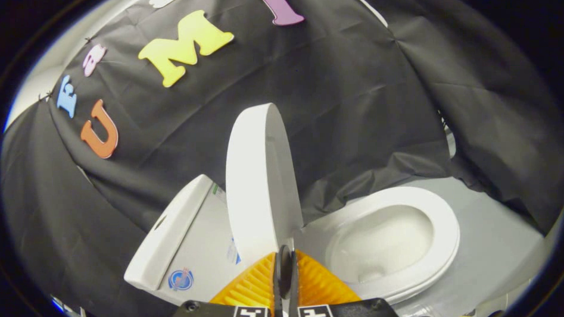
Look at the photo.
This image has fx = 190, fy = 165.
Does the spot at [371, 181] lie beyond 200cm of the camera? No.
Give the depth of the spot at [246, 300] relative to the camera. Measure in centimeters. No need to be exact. It's roughly 7cm from the lens.
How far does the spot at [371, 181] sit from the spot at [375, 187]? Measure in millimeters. Looks like 61mm.
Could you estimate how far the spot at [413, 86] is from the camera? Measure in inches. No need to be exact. 29in, roughly.
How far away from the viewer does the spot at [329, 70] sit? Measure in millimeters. Close to 830mm.
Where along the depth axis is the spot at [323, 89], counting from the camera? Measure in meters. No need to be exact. 0.88m from the camera.
